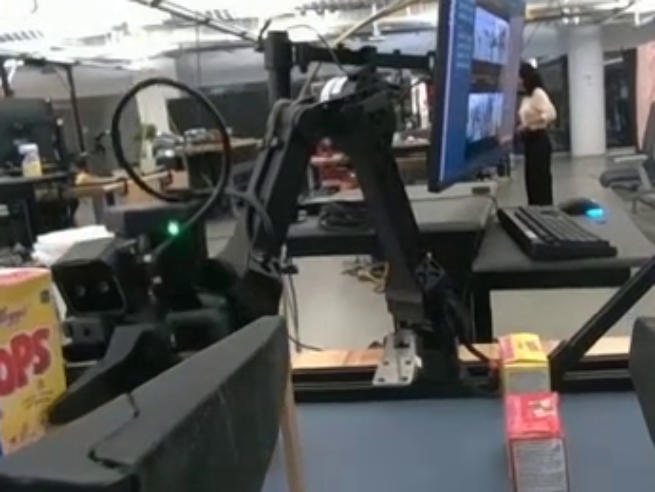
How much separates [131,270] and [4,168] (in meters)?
4.101

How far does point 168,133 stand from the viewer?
5.514m

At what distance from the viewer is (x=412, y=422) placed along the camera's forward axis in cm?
73.1

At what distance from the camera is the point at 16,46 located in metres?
5.384

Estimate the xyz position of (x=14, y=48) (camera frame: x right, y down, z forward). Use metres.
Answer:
(-2.562, -1.635, 5.384)

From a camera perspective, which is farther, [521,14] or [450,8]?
[521,14]

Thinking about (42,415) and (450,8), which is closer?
(42,415)

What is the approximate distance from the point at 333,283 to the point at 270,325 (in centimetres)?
380.2

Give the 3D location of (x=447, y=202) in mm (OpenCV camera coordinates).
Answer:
(277, -100, 1393)

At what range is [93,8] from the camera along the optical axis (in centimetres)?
531.9

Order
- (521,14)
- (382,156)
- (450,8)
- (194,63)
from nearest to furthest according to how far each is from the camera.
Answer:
1. (382,156)
2. (450,8)
3. (521,14)
4. (194,63)

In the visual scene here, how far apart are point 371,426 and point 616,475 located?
0.922ft

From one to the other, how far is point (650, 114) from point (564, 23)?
3.368 ft

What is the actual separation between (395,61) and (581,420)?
2.939 ft

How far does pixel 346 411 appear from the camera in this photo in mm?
782

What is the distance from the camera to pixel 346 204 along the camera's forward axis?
1.325 m

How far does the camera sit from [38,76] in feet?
17.819

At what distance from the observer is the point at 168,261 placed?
49.6 cm

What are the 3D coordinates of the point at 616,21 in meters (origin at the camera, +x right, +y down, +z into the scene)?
(2.343, -1.825, 4.698)

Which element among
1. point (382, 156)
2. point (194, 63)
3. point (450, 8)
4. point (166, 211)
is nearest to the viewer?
point (166, 211)

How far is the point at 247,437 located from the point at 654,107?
17.901 feet

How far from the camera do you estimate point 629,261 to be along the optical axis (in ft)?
3.502

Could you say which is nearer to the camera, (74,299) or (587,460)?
(74,299)
